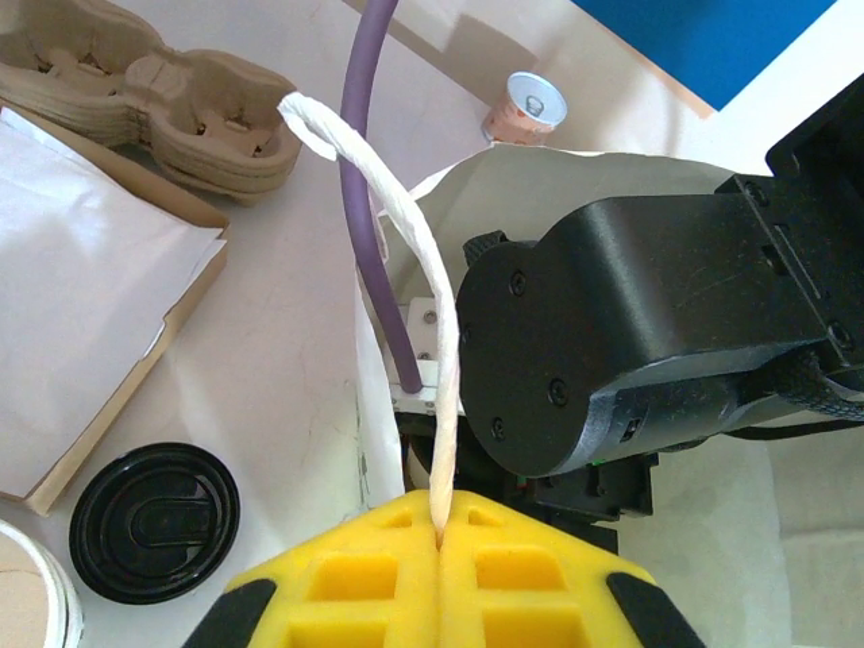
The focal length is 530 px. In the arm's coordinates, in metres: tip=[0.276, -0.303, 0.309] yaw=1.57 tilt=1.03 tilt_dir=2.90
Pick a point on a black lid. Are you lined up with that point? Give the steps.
Black lid: pixel (157, 516)
Spot straight below the gripper: (269, 603)
Gap right in the image ≈ -0.075 m
Gap up in the image ≈ 0.046 m
Image right, in the arm's axes = (cos(yaw), sin(yaw)) = (cos(1.57), sin(1.57)) = (0.001, 1.000)
Image up, in the arm's axes = (-sin(yaw), cos(yaw)) = (-1.000, 0.001)
Move = gap right × image right + gap up × image up = -0.075 × (0.001, 1.000) + 0.046 × (-1.000, 0.001) = (-0.046, -0.075) m
Target = tip + move = (0.276, -0.303) + (-0.046, -0.075) = (0.230, -0.378) m
Distance to move = √((-0.046)² + (-0.075)²) = 0.088 m
Lined up (within 0.02 m)? 0.088 ≥ 0.02, so no
